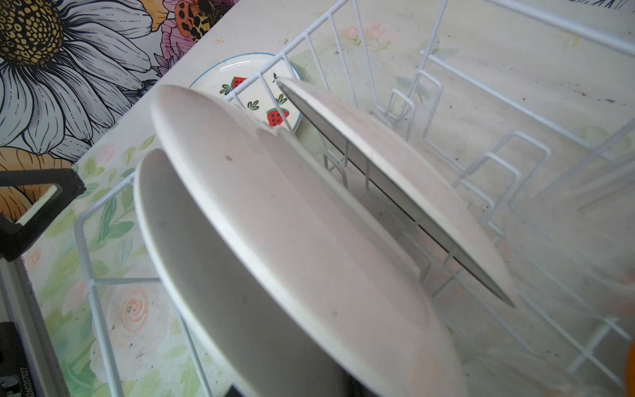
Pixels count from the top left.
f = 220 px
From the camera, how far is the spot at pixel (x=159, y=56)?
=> I'd estimate 17.5 inches.
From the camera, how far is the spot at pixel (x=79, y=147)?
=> I'd estimate 16.7 inches.
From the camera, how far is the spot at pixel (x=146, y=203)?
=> I'd estimate 2.8 inches.
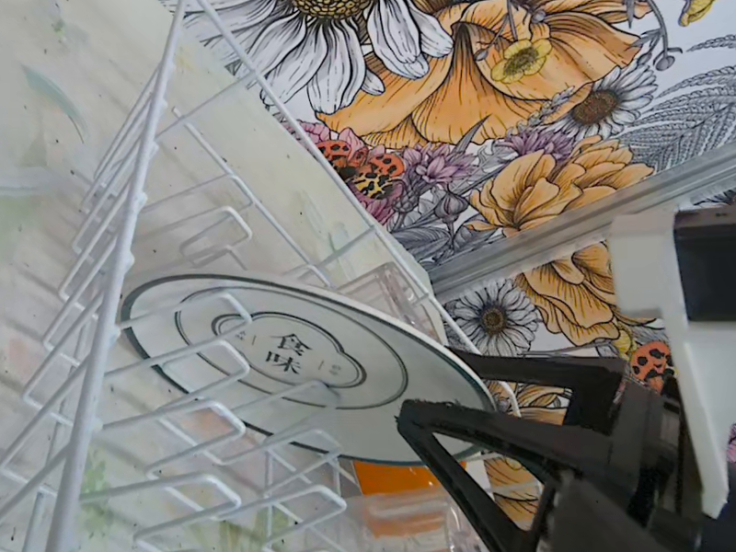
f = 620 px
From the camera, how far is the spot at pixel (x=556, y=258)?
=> I'd estimate 39.8 inches.
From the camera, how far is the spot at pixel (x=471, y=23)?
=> I'd estimate 25.4 inches.
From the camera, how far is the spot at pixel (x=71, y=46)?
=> I'd estimate 14.5 inches.
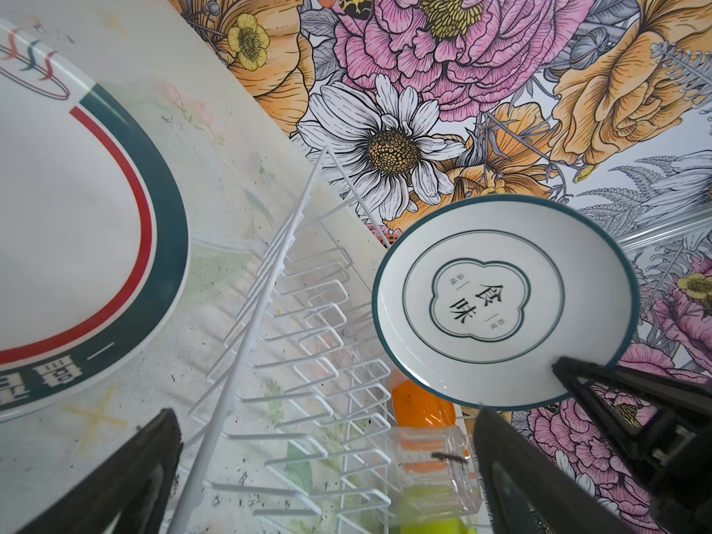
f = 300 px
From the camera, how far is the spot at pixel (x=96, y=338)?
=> I'd estimate 5.8 inches.
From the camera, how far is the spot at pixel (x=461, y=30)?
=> I'd estimate 17.0 inches.
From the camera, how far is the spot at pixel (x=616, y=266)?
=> I'd estimate 9.3 inches.
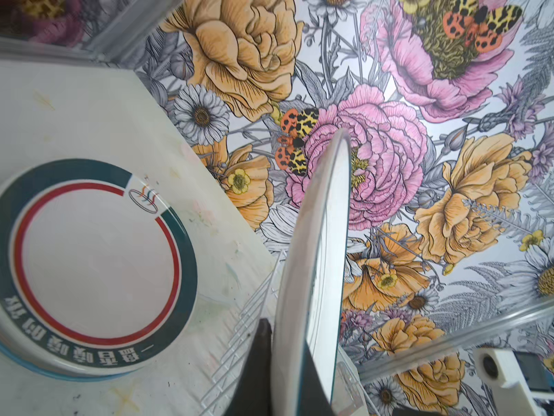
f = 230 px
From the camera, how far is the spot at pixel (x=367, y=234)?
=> I'd estimate 26.5 inches.
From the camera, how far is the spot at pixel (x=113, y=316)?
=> I'd estimate 8.9 inches.
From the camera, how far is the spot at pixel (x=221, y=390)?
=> I'd estimate 12.3 inches.
